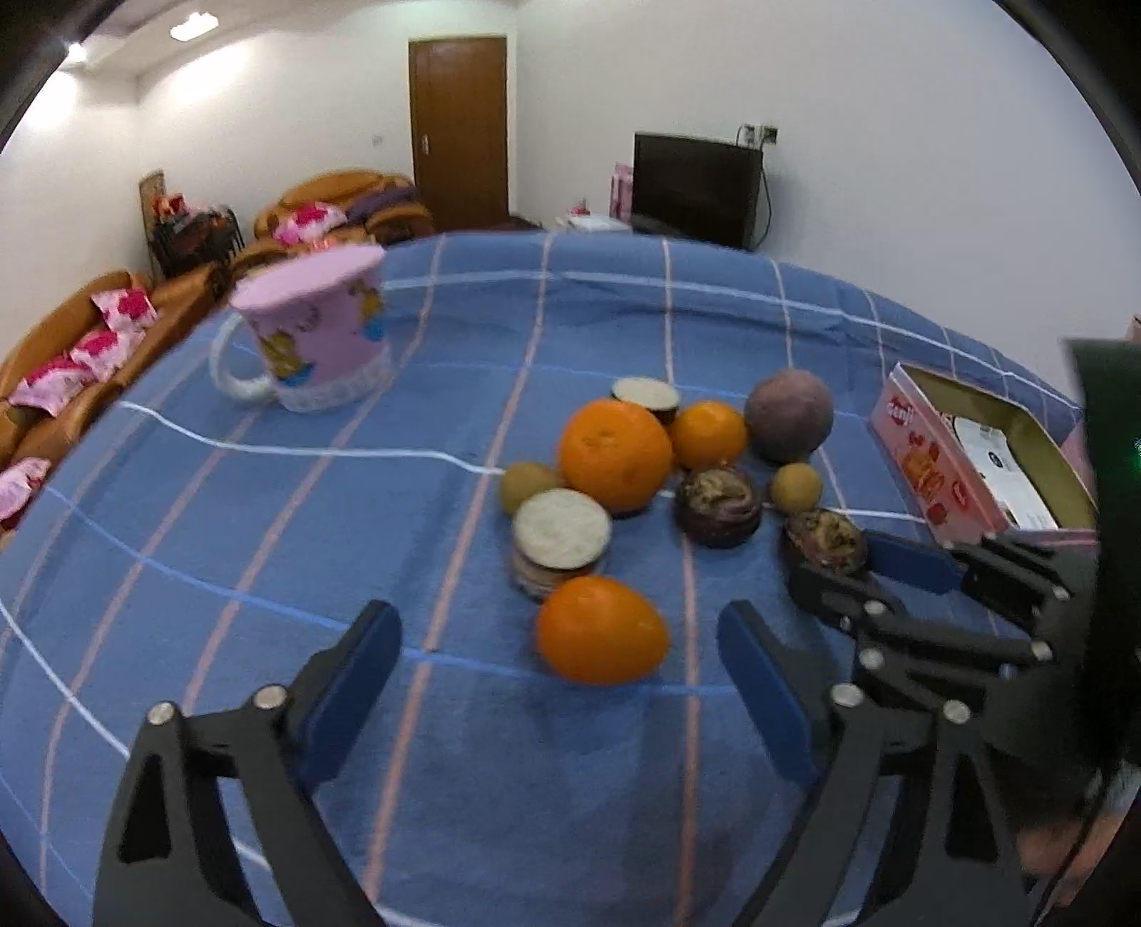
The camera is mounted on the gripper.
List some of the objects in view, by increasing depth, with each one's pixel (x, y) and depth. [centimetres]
- orange fruit: [592, 630], 11.6 cm
- orange fruit: [617, 453], 16.5 cm
- small green fruit: [523, 480], 16.9 cm
- small green fruit: [795, 488], 17.5 cm
- orange fruit: [705, 433], 18.7 cm
- pink cup: [315, 319], 20.0 cm
- black television: [707, 190], 130.5 cm
- pink box: [620, 207], 190.6 cm
- pink floral pillow: [311, 222], 235.4 cm
- brown leather sofa: [340, 189], 260.9 cm

